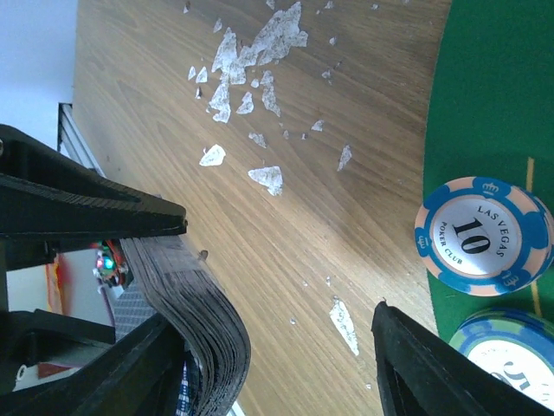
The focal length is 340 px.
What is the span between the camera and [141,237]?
0.102 metres

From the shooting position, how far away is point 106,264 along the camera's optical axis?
1.421ft

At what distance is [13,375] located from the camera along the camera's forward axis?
12.7cm

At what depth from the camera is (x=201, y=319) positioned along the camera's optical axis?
79 mm

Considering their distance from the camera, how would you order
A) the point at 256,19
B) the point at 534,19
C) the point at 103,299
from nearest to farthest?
1. the point at 534,19
2. the point at 256,19
3. the point at 103,299

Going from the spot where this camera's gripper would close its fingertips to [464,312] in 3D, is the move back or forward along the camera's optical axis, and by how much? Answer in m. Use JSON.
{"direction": "forward", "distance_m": 0.035}

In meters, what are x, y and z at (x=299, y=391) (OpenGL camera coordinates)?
(0.013, -0.112, -0.208)

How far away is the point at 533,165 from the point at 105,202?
137mm

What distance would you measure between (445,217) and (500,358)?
0.049m

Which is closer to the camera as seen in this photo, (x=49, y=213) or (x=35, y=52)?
(x=49, y=213)

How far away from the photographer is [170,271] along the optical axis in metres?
0.082

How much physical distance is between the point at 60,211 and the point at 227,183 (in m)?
0.161

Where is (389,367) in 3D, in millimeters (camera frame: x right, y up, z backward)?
(27, -39, -83)

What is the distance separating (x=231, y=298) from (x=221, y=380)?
6.77 inches

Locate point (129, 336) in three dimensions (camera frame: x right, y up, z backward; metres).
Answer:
(-0.033, -0.028, -0.073)

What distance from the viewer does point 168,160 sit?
31.6 centimetres

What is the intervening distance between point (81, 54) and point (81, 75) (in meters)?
0.031

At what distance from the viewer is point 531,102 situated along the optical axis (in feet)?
0.364

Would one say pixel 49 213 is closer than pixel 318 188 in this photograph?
Yes

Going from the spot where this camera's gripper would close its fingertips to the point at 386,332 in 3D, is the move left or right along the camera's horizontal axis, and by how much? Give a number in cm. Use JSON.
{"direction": "right", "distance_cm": 2.6}

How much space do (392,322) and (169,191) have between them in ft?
0.908

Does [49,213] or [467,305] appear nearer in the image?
[49,213]

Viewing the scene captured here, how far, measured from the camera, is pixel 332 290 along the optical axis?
0.599 feet

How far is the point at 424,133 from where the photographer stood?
14.0 cm

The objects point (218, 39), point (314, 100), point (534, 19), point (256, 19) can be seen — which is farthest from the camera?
point (218, 39)

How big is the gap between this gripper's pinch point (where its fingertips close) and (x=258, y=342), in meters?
0.153

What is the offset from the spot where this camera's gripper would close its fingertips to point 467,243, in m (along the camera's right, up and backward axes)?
(0.063, 0.022, -0.017)
